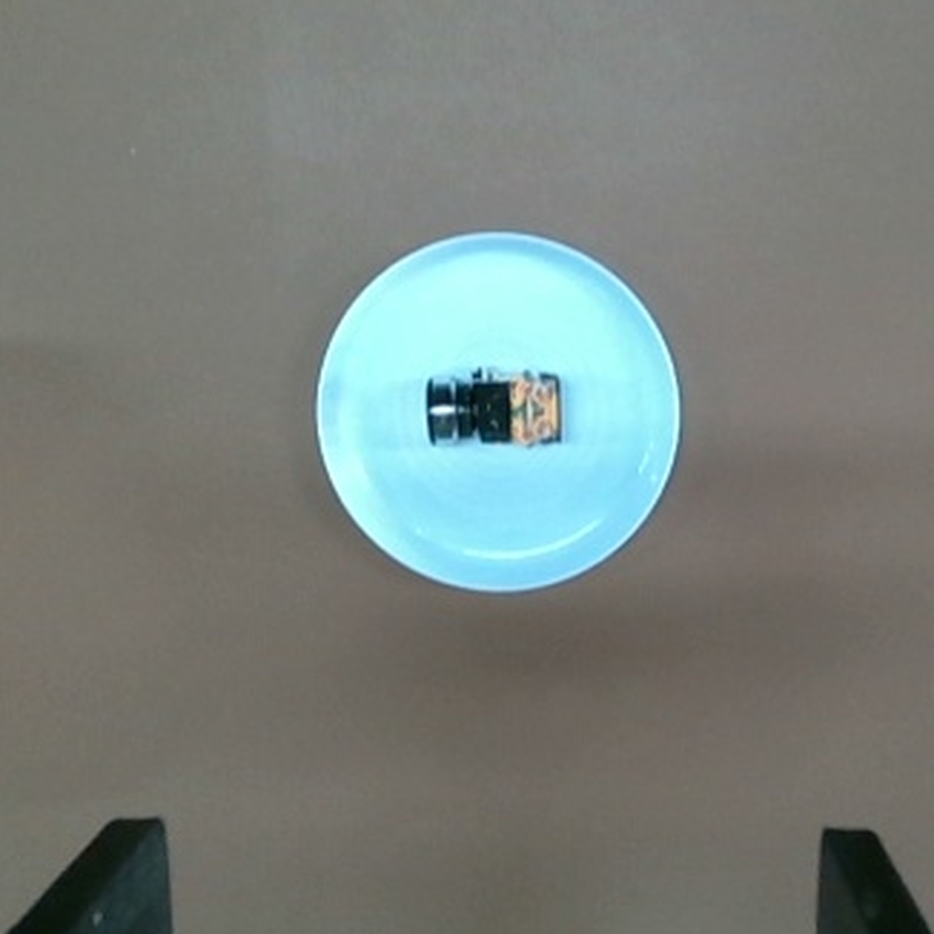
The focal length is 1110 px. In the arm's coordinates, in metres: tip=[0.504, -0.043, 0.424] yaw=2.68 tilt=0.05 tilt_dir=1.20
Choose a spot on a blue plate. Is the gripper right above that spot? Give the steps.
Blue plate: at (485, 517)
Where the gripper would land: (544, 440)
Gap right in the image ≈ -0.032 m
Gap up in the image ≈ -0.043 m
Image right, in the arm's axes = (cos(yaw), sin(yaw)) = (cos(2.68), sin(2.68)) = (-0.895, 0.445)
Image up, in the arm's axes = (-sin(yaw), cos(yaw)) = (-0.445, -0.895)
Move = gap right × image right + gap up × image up = -0.032 × (-0.895, 0.445) + (-0.043) × (-0.445, -0.895) = (0.048, 0.024) m
Goal = tip + move = (0.504, -0.043) + (0.048, 0.024) = (0.552, -0.019) m
Distance to move = √(0.048² + 0.024²) = 0.054 m
Lined up (within 0.02 m)? 0.054 ≥ 0.02, so no
